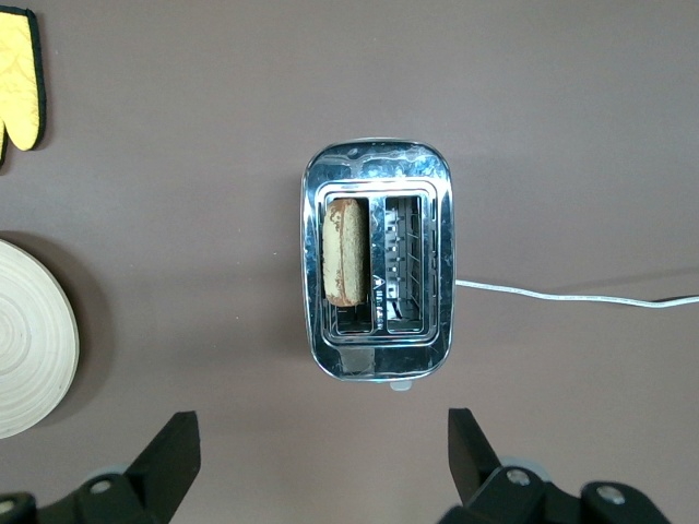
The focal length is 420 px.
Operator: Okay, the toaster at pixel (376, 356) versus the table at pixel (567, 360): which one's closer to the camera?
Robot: The toaster
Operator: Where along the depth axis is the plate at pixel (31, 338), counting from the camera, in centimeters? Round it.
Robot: Approximately 60 centimeters
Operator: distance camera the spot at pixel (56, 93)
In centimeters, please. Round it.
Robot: Approximately 58 centimeters
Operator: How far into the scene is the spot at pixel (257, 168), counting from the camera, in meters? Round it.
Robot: Approximately 0.59 meters
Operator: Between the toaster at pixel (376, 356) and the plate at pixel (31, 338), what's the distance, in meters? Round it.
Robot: Approximately 0.51 meters
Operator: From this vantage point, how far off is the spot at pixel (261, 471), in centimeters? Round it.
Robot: Approximately 65 centimeters
